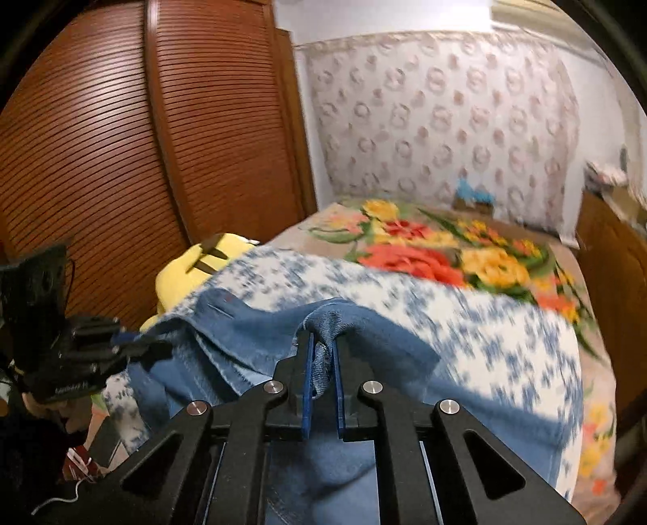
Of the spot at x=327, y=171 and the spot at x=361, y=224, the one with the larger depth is the spot at x=327, y=171.
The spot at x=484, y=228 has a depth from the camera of 105.1 cm.
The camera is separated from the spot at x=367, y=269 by 47.8 cm.
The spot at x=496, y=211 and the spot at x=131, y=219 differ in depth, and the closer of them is the spot at x=131, y=219.
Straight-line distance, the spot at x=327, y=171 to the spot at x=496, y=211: 148.9 cm.
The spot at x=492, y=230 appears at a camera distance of 103.1 cm.
